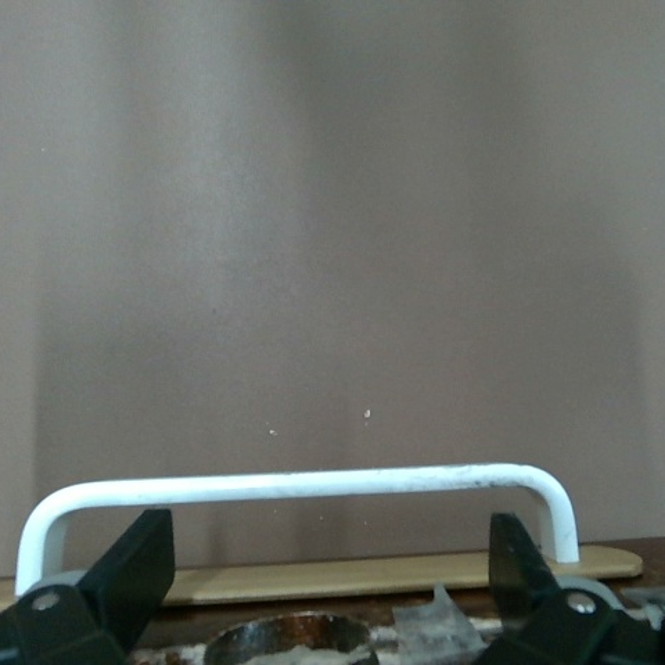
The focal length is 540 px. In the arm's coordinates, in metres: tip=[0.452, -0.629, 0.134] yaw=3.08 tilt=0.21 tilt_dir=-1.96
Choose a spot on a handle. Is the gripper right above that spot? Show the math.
Handle: pixel (294, 485)
Where the gripper would land: (332, 476)
Gap right in the image ~ -0.012 m
Gap up in the image ~ 0.016 m
Image right, in the arm's axes = (cos(yaw), sin(yaw)) = (cos(3.08), sin(3.08)) = (-0.998, 0.062)
Image up, in the arm's axes = (-sin(yaw), cos(yaw)) = (-0.062, -0.998)
Move = gap right * image right + gap up * image up = -0.012 * (-0.998, 0.062) + 0.016 * (-0.062, -0.998) = (0.011, -0.017) m
Target = tip + move = (0.452, -0.629) + (0.011, -0.017) = (0.463, -0.646) m
Length of the move = sqrt(0.011**2 + (-0.017)**2) = 0.02025 m
Lined up (within 0.02 m)? 0.02025 >= 0.02, so no
